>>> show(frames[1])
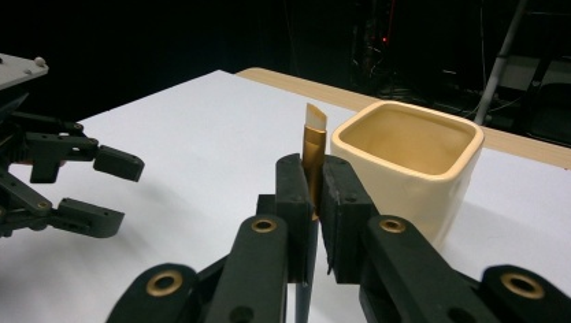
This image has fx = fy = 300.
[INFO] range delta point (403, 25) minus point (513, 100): 0.29 meters
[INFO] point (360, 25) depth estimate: 1.73 meters
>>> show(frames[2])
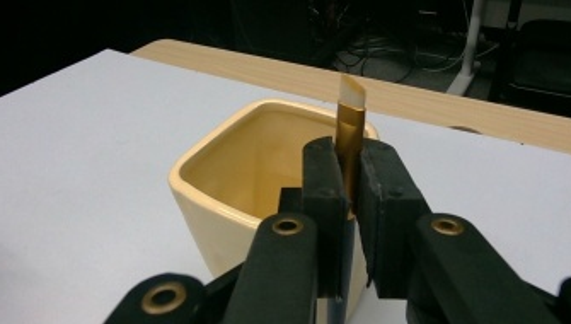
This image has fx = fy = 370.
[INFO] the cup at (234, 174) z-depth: 0.22 meters
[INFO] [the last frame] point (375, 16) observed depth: 1.94 meters
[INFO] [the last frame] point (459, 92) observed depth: 1.49 meters
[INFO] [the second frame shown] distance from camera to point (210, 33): 1.60 meters
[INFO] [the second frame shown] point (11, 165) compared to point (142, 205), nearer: point (142, 205)
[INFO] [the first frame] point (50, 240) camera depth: 0.29 meters
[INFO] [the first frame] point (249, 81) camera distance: 0.60 meters
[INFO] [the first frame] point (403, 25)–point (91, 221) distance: 2.04 meters
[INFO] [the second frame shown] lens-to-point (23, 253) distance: 0.30 meters
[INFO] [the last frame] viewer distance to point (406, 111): 0.41 meters
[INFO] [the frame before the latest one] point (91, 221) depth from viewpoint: 0.21 meters
